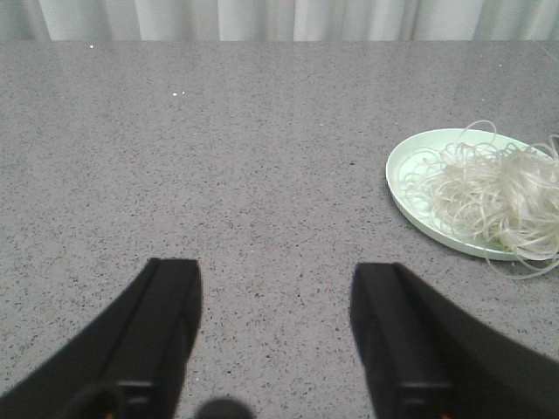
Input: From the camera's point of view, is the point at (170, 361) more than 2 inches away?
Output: Yes.
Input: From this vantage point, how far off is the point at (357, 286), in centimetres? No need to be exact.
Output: 11 centimetres.
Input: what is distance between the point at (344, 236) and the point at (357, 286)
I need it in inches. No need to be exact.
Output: 11 inches.
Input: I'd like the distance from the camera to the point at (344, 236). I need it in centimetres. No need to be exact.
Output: 39 centimetres.
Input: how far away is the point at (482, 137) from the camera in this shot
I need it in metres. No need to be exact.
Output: 0.48 metres.
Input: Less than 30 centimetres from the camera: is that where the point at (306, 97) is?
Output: No.
